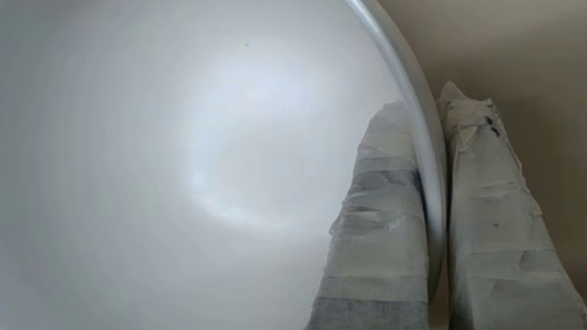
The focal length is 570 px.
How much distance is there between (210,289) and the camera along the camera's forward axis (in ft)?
0.541

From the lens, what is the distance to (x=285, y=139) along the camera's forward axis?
0.539 feet

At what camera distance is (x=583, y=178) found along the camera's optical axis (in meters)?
0.148

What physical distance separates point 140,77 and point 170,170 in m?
0.028

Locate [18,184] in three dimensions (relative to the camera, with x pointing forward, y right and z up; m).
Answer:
(0.154, -0.067, -0.005)

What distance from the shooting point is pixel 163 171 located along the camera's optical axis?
0.558ft

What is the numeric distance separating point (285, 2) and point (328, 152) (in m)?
0.043

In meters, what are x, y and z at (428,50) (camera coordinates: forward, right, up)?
(0.153, 0.037, 0.032)

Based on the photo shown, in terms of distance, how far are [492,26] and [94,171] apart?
114mm

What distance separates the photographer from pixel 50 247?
0.514ft

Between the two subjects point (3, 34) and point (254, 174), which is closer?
point (3, 34)

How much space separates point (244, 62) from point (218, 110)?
0.053ft

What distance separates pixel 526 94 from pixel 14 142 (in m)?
0.132

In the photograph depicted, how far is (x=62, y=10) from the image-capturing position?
14.4 cm

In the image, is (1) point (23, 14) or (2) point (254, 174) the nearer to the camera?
(1) point (23, 14)

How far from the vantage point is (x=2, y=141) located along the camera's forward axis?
5.92 inches

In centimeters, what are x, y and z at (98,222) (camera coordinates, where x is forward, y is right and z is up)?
(16.3, -5.1, -1.5)

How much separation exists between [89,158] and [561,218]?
132 millimetres

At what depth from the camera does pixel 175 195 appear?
0.171 metres

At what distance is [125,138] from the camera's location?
165mm
